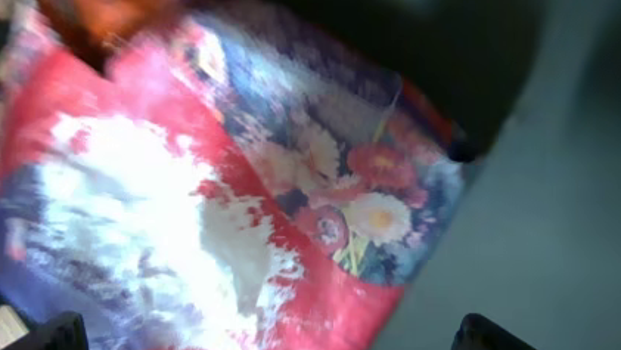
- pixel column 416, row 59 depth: 16.0 cm.
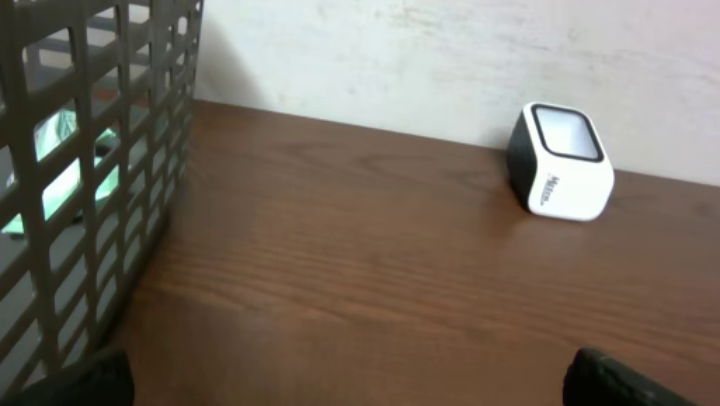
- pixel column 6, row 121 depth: 11.9 cm.
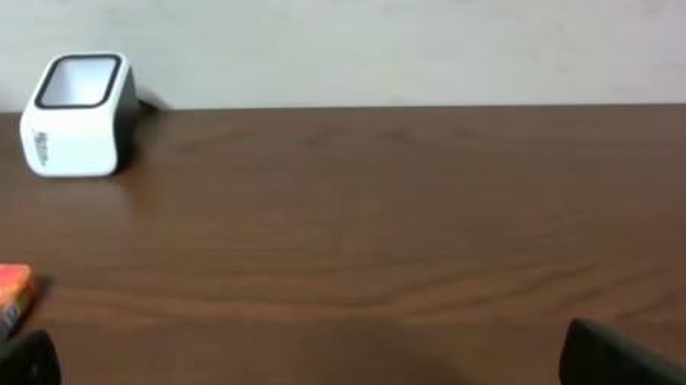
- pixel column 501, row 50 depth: 58.9 cm.
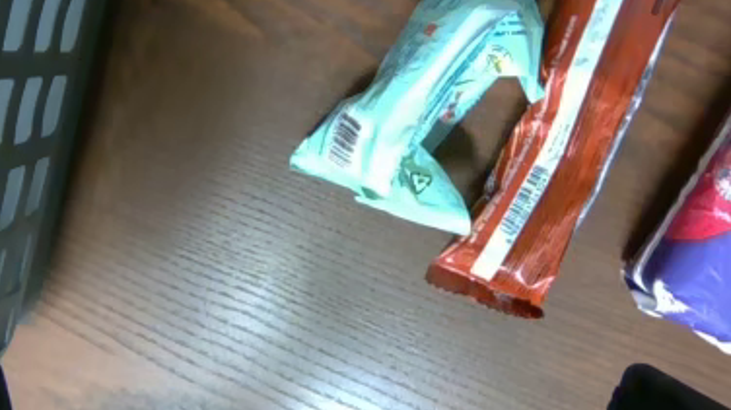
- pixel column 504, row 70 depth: 24.7 cm.
